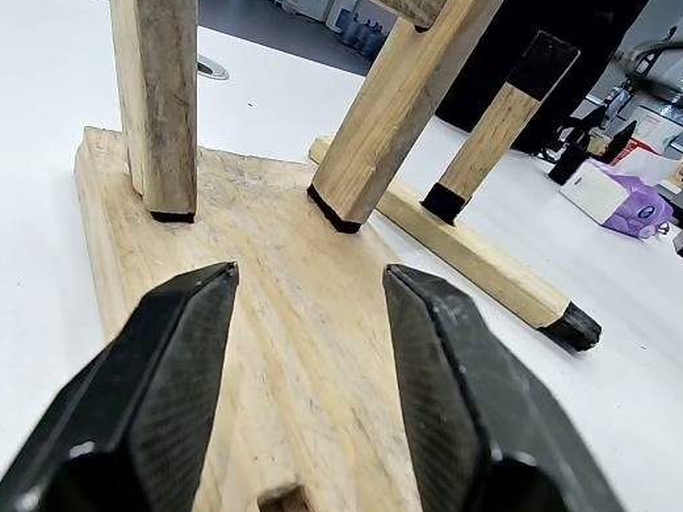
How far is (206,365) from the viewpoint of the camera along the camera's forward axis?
3.09 inches

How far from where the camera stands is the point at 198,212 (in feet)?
0.547

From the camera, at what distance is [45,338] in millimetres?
124

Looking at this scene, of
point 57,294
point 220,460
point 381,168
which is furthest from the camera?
point 381,168

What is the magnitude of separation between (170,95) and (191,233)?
0.052 meters

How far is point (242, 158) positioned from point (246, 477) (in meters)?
0.170

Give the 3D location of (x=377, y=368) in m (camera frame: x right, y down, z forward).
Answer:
(0.013, 0.041, 0.146)

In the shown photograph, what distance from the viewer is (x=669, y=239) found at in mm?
792

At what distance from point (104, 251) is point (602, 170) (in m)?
0.684

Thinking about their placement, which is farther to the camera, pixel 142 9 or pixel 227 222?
pixel 227 222

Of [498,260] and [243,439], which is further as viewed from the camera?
[498,260]

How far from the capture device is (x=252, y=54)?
49.5cm

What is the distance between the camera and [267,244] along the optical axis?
172 mm

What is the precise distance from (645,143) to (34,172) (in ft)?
2.835

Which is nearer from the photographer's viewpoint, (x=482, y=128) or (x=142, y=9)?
(x=142, y=9)

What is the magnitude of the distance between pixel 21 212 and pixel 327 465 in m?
0.155

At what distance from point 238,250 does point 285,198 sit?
0.058 meters

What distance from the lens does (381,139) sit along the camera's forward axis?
189 millimetres

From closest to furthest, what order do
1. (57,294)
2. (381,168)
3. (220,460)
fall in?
(220,460) → (57,294) → (381,168)

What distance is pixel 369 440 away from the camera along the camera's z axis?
0.121m

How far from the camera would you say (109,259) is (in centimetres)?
13.1

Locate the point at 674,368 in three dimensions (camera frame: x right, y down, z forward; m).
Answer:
(0.264, 0.089, 0.330)

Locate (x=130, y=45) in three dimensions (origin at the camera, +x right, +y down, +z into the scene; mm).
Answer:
(-63, -63, 116)
